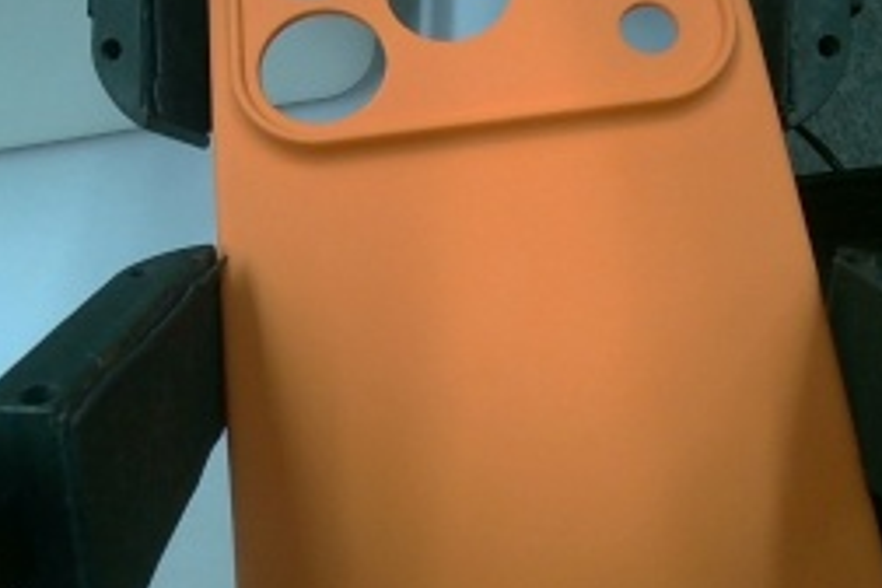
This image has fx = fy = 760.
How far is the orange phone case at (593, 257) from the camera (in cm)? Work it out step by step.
True size ≈ 6.7 cm
Endpoints: (228, 277), (805, 246)
Size in pixels = √((805 - 228)² + (277 - 246)²) = 578 px
Distance = focal length · true size / size in pixels = 760 · 6.7 / 578 = 8.8 cm
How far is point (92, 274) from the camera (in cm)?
26.8
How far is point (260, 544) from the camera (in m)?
0.081
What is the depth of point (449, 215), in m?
0.089
